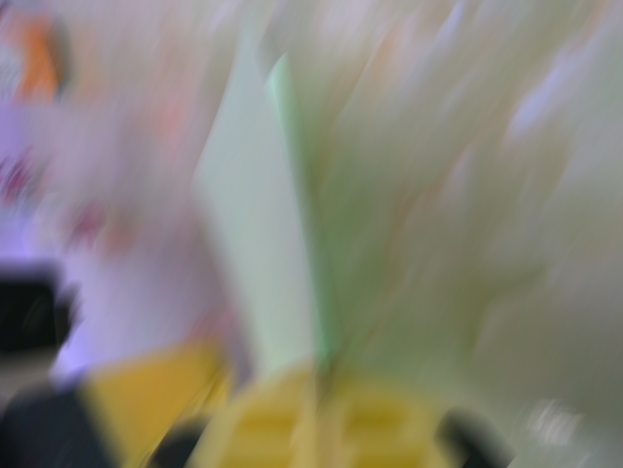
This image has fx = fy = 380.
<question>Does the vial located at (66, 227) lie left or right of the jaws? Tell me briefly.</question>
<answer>Left, judging by the image.</answer>
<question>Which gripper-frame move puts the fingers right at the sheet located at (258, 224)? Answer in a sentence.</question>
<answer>The fingertips need to go 2.3 centimetres to the left, 1.5 centimetres up and 6.3 centimetres forward.</answer>
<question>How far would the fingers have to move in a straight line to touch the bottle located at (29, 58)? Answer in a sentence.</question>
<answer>The fingertips are 32.6 centimetres from the bottle located at (29, 58).</answer>
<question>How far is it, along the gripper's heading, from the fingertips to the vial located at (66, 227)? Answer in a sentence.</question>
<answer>I'd say 21.9 centimetres.</answer>
